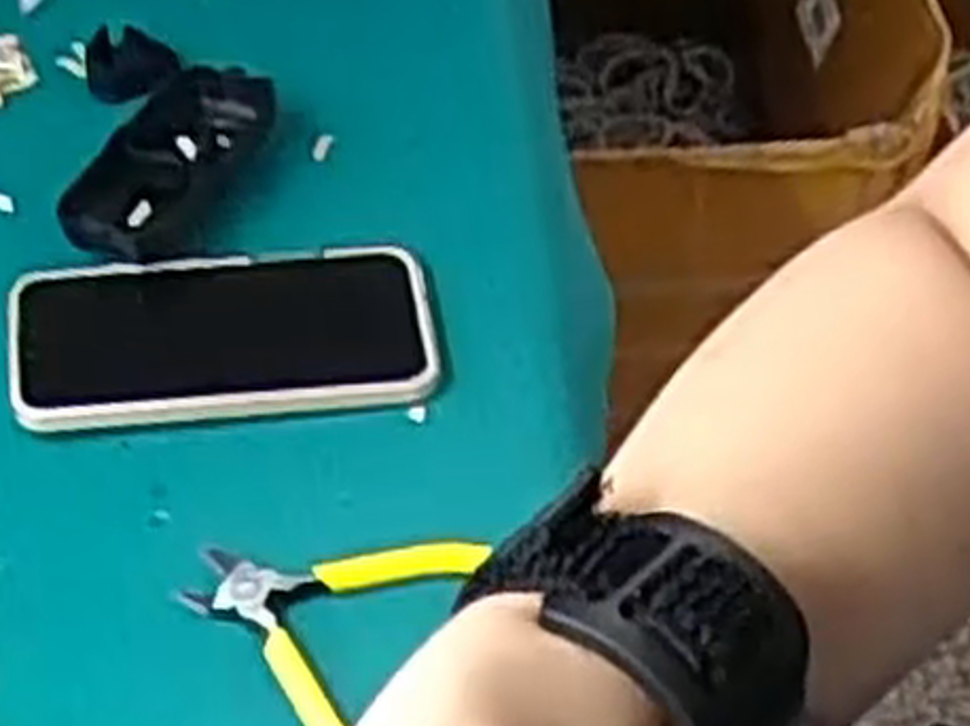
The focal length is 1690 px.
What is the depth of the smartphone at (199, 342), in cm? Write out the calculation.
Edges: (6, 355), (436, 320)
True span parallel to the image plane ≈ 17.0 cm
Span in pixels = √((436 - 6)² + (355 - 320)²) = 431 px
Distance from the camera = focal length × true span / span in pixels = 1690 × 17.0 / 431 = 66.7 cm
